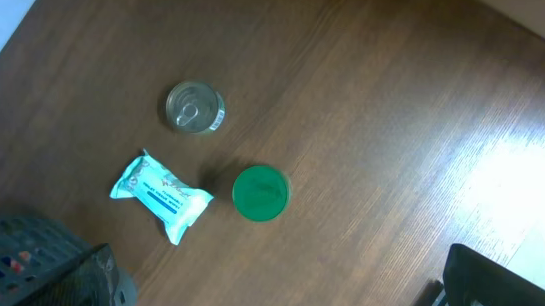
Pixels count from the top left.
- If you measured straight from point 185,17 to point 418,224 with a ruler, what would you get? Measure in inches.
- around 17.8 inches
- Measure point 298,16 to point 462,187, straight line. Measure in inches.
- around 13.1 inches
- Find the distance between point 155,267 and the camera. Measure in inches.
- around 18.9 inches
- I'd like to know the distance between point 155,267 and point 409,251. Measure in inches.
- around 14.1 inches
